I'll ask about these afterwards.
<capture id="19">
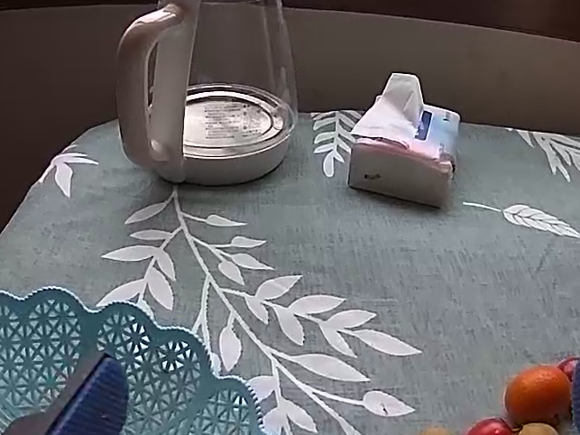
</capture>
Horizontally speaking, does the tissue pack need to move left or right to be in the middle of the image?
left
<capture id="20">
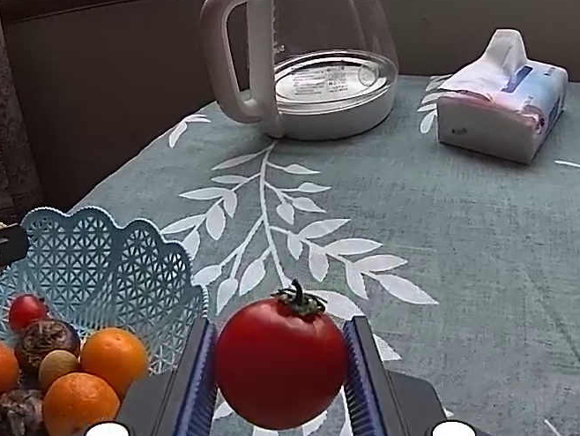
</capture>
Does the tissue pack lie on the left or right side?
right
